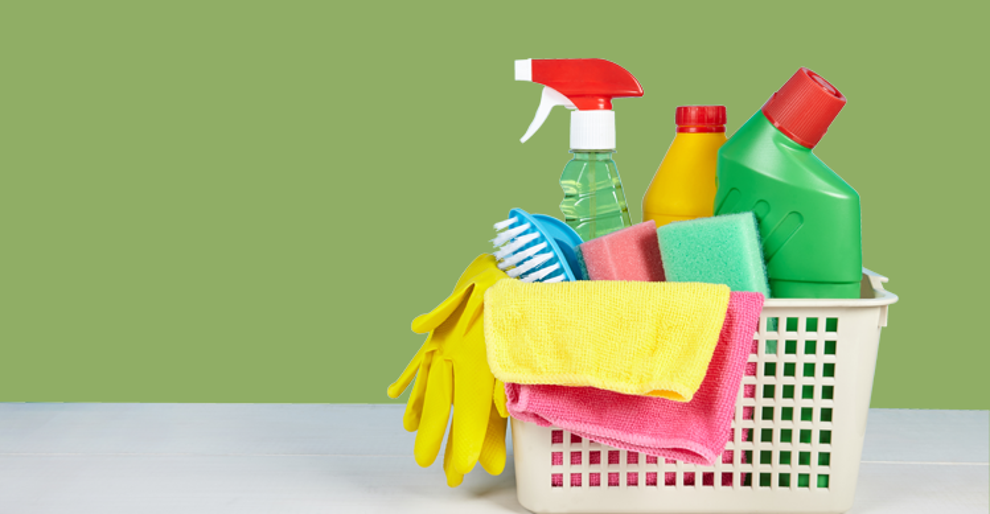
how far apart the folded cloth near (654, 415) and the yellow microfiber cloth near (604, 333)
Measure in cm. Answer: 7.6 centimetres
how far apart the green detergent bottle near (795, 192) and the yellow bottle near (687, 168)
Measure in cm. Answer: 14.5 centimetres
how far apart the spray bottle near (587, 136) and the yellow rubber glove near (455, 382)
Measure in cm. Answer: 24.9 centimetres
how far apart the spot at pixel (800, 260) and the spot at pixel (855, 377)
Measure in cm. Answer: 10.0 centimetres
how far apart the spot at pixel (707, 260) and the spot at pixel (932, 436)
Measure in cm. Answer: 34.9 centimetres
What's the camera's distance to the spray bottle near (587, 136), in cm? Answer: 128.1 centimetres
How far does the camera sit from the green detergent bottle near (795, 192), in cm? Answer: 115.4 centimetres
